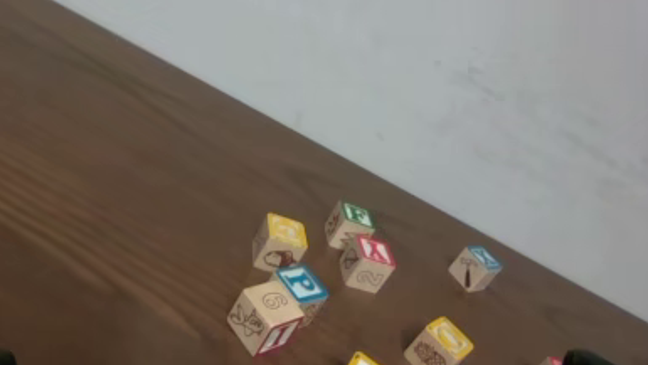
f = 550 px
Of the surface at (600,276) and the surface at (206,222), the camera is farther from the surface at (600,276).
In the depth comparison of the surface at (96,291) and the surface at (266,10), the closer one is the surface at (96,291).
The camera sees the surface at (251,192) at a depth of 47.7 cm.
The surface at (520,221) sits 63.9 cm from the camera.
Measured from the camera, the surface at (480,167) is 62.0 cm away.
